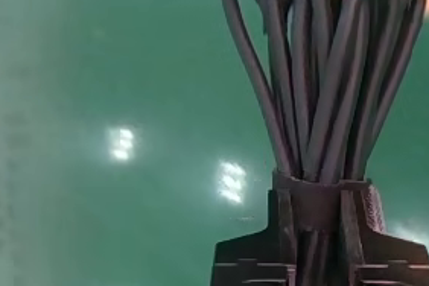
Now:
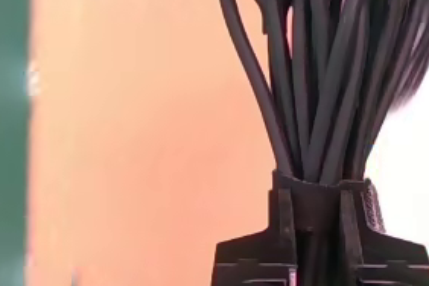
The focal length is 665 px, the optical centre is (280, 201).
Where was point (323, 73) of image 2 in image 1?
moved
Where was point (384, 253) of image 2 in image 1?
on the gripper
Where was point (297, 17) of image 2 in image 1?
moved
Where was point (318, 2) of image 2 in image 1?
moved
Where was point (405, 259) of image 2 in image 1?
on the gripper
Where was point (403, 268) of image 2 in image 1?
on the gripper
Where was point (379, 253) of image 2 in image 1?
on the gripper
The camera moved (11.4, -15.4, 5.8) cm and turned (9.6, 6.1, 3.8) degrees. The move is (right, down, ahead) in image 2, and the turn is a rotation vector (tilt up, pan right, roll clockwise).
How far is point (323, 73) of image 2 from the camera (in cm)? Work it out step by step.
Same point in image 1: it moved, so can't triangulate
Depth ≈ 15.5 cm
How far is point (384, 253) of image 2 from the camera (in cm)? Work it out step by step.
Same point in image 1: it moves with the camera, so can't triangulate
Depth ≈ 14.0 cm
